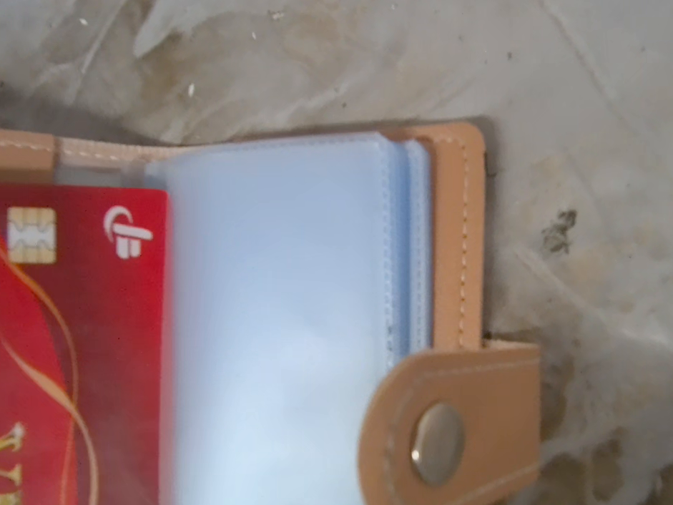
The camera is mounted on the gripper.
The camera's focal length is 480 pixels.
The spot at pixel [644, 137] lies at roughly 86 mm from the camera.
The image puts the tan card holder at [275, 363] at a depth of 103 mm.
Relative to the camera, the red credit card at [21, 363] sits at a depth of 114 mm.
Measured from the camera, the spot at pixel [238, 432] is 105 mm away.
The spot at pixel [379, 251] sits 96 mm from the camera.
